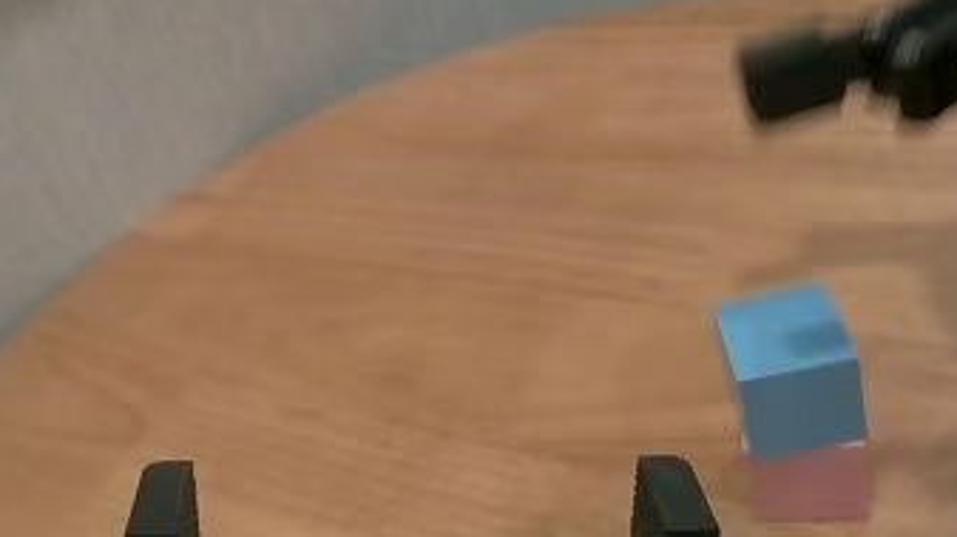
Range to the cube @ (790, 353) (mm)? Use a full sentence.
Relative to the camera, the cube @ (790, 353) sits at a depth of 280 mm.
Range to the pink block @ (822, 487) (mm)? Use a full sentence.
Relative to the camera, the pink block @ (822, 487) sits at a depth of 299 mm.
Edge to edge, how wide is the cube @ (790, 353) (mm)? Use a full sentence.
To grasp the cube @ (790, 353), the gripper must open about 30 mm.
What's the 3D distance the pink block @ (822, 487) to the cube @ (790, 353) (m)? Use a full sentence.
The pink block @ (822, 487) and the cube @ (790, 353) are 0.046 m apart.
